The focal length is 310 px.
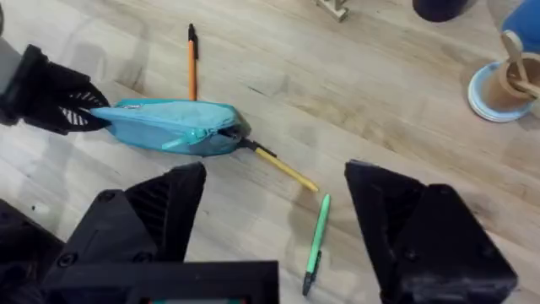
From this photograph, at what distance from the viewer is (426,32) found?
1.529 feet

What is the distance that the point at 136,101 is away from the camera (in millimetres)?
517

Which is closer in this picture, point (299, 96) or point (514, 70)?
point (514, 70)

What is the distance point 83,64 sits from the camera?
1.906 ft

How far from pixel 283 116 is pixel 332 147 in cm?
9.2

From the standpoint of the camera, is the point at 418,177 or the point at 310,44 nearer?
the point at 418,177

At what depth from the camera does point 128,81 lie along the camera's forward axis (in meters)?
0.555

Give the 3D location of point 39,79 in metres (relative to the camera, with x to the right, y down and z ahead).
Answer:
(-0.311, -0.090, 0.408)

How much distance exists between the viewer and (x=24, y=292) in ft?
1.613

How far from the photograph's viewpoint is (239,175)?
489 mm

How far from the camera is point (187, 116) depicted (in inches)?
16.82

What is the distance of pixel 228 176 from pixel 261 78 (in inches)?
6.64

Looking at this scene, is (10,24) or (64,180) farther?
(10,24)

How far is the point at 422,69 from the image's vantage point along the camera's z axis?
1.505ft

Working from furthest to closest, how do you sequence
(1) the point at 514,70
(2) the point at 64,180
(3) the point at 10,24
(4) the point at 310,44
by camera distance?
(3) the point at 10,24, (2) the point at 64,180, (4) the point at 310,44, (1) the point at 514,70

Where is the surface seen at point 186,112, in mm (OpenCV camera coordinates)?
(-121, -49, 431)

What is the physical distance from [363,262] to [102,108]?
1.424 ft

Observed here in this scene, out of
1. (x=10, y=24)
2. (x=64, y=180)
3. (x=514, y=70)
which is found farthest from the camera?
(x=10, y=24)

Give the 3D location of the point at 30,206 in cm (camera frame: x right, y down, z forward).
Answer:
(-43.8, 10.6, 55.6)

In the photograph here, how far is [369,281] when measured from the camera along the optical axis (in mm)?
430

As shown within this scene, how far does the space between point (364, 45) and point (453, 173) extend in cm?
23.1

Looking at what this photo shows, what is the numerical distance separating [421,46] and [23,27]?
2.467ft

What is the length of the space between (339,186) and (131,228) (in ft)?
1.207
